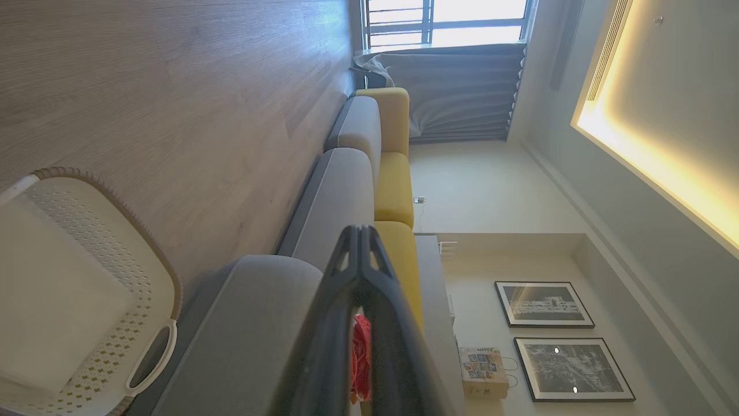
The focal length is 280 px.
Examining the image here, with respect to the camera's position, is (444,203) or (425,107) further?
(425,107)

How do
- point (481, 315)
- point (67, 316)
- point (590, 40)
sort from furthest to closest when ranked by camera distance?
point (590, 40) > point (481, 315) > point (67, 316)

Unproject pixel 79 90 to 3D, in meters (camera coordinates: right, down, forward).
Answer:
(-0.451, -0.173, 0.420)

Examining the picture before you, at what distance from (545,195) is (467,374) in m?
2.145

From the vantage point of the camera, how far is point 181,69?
644 mm

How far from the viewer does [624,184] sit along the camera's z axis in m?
2.310

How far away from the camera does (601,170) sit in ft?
8.514

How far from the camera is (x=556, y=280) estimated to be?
2331 mm

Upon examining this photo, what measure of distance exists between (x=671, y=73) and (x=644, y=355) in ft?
7.275

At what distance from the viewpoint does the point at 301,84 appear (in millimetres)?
1506

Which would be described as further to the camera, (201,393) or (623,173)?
(623,173)

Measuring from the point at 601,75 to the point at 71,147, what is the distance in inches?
157.25

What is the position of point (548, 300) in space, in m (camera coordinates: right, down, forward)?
(1.419, 0.783, 2.154)

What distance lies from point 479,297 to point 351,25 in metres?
3.186

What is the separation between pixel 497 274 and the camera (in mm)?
2385

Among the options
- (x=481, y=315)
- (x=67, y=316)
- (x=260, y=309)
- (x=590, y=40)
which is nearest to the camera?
(x=67, y=316)

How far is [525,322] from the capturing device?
2003 mm

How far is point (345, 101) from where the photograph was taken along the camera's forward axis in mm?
2810

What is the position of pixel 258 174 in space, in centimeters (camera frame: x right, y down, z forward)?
(-39.0, -9.3, 101.4)

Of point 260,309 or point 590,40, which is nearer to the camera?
point 260,309

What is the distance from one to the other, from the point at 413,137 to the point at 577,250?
2260 mm

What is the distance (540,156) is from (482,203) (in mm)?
1421

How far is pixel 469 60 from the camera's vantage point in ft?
11.549
